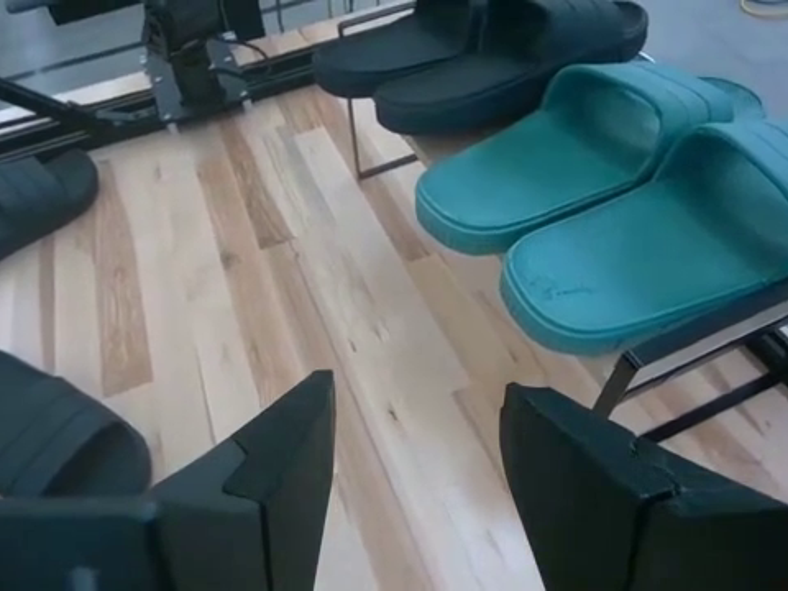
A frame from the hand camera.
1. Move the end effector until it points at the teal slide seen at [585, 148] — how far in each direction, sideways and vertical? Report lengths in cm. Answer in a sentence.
The horizontal and vertical correction to target the teal slide seen at [585, 148] is 14.0 cm right and 2.3 cm up.
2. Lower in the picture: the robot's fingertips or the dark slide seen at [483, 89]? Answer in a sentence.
The robot's fingertips are lower in the picture.
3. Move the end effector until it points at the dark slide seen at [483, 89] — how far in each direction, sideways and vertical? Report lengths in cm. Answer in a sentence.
The horizontal and vertical correction to target the dark slide seen at [483, 89] is 8.0 cm right and 6.1 cm up.
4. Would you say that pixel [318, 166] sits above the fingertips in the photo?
Yes.
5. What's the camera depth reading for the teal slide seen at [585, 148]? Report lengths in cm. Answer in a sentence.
The distance between the lens and the teal slide seen at [585, 148] is 36.7 cm.
